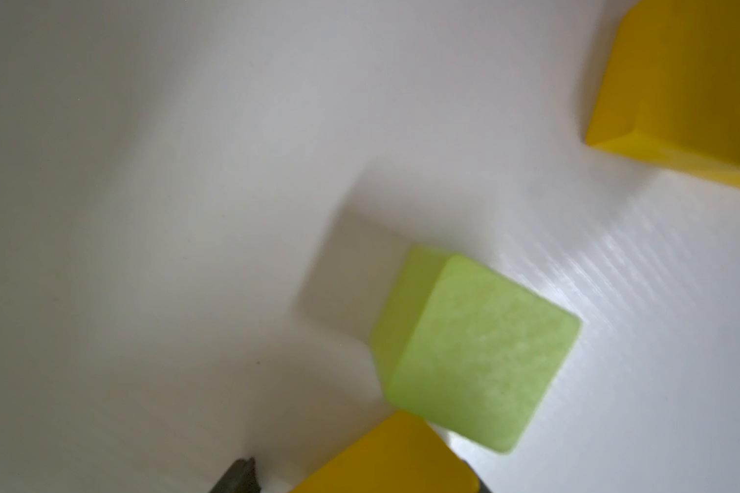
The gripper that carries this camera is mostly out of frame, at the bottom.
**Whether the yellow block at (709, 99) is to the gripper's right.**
Yes

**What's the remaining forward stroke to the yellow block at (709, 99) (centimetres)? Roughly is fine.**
About 1 cm

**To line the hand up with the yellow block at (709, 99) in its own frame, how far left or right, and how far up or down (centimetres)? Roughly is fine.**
Right: 7 cm; up: 9 cm

